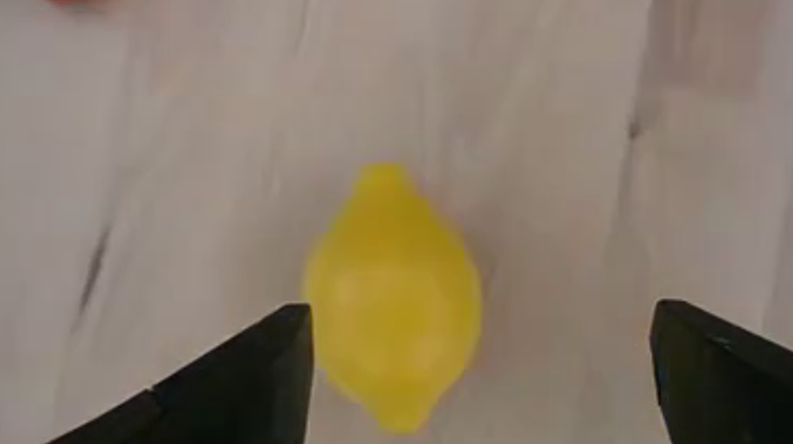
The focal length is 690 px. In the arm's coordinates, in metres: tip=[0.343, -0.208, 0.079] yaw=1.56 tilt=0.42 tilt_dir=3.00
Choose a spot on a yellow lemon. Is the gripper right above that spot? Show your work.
Yellow lemon: at (394, 302)
Spot straight below the gripper: (438, 315)
Error right in the image ≈ -0.009 m
Error up in the image ≈ 0.003 m
Image right, in the arm's axes = (cos(yaw), sin(yaw)) = (cos(1.56), sin(1.56)) = (0.011, 1.000)
Image up, in the arm's axes = (-sin(yaw), cos(yaw)) = (-1.000, 0.011)
Move = error right × image right + error up × image up = -0.009 × (0.011, 1.000) + 0.003 × (-1.000, 0.011) = (-0.003, -0.009) m
New position = tip + move = (0.343, -0.208) + (-0.003, -0.009) = (0.340, -0.217) m
Distance to move = √((-0.003)² + (-0.009)²) = 0.009 m
Lined up (within 0.02 m)? 0.009 < 0.02, so yes
